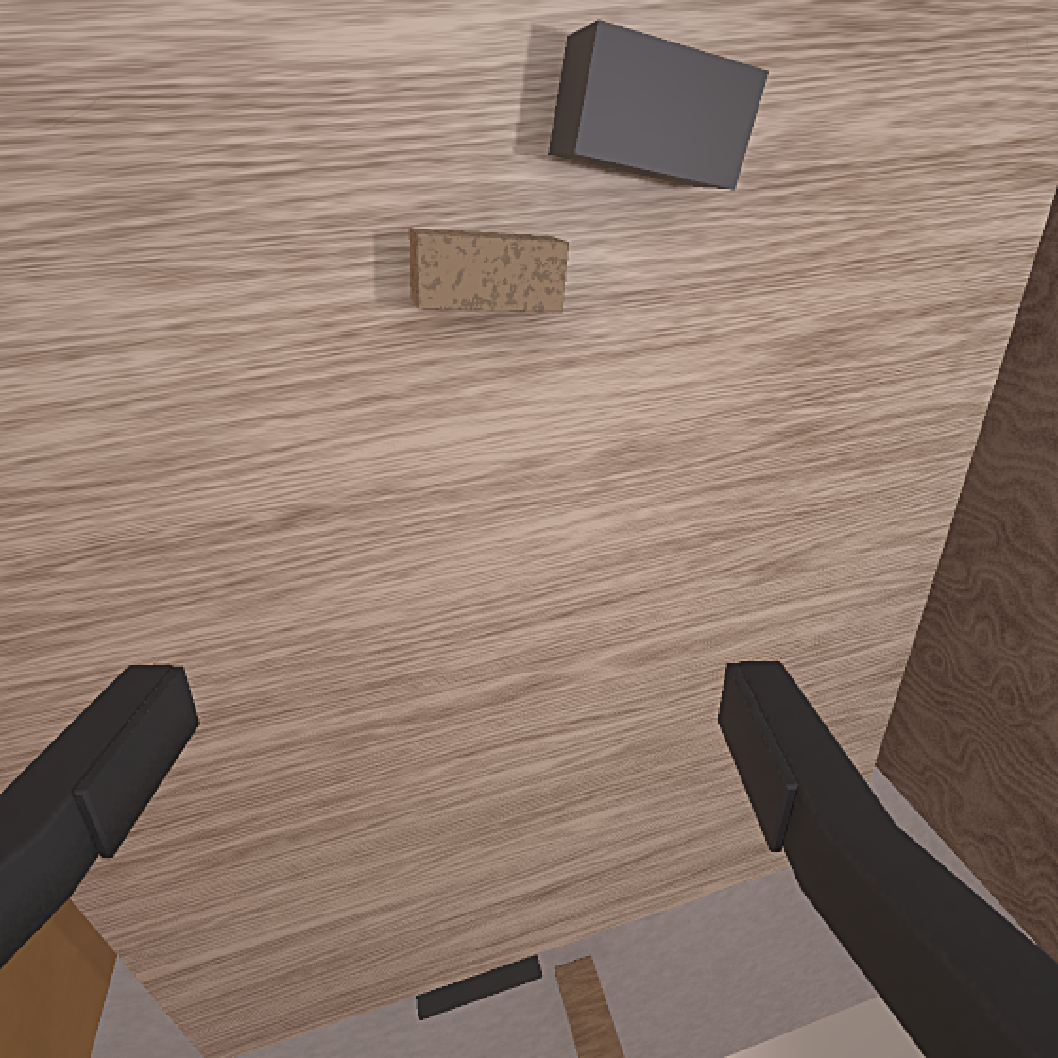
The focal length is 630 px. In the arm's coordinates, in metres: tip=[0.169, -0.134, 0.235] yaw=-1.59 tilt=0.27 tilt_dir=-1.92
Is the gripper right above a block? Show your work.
Block: at (654, 106)
Going straight down, the gripper lands at: (366, 316)
Offset right in the image ≈ 0.138 m
Offset up in the image ≈ 0.095 m
Image right, in the arm's axes = (cos(yaw), sin(yaw)) = (cos(-1.59), sin(-1.59)) = (-0.019, -1.000)
Image up, in the arm's axes = (-sin(yaw), cos(yaw)) = (1.000, -0.019)
Move = offset right × image right + offset up × image up = 0.138 × (-0.019, -1.000) + 0.095 × (1.000, -0.019) = (0.092, -0.140) m
Target = tip + move = (0.169, -0.134) + (0.092, -0.140) = (0.261, -0.274) m
Length of the move = √(0.092² + (-0.140)²) = 0.168 m
Lined up (within 0.02 m)? 0.168 ≥ 0.02, so no
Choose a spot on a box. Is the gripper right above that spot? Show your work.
Box: at (486, 271)
Going straight down, the gripper lands at: (366, 316)
Offset right in the image ≈ 0.060 m
Offset up in the image ≈ 0.025 m
Image right, in the arm's axes = (cos(yaw), sin(yaw)) = (cos(-1.59), sin(-1.59)) = (-0.019, -1.000)
Image up, in the arm's axes = (-sin(yaw), cos(yaw)) = (1.000, -0.019)
Move = offset right × image right + offset up × image up = 0.060 × (-0.019, -1.000) + 0.025 × (1.000, -0.019) = (0.024, -0.060) m
Target = tip + move = (0.169, -0.134) + (0.024, -0.060) = (0.193, -0.194) m
Length of the move = √(0.024² + (-0.060)²) = 0.065 m
Lined up (within 0.02 m)? 0.065 ≥ 0.02, so no
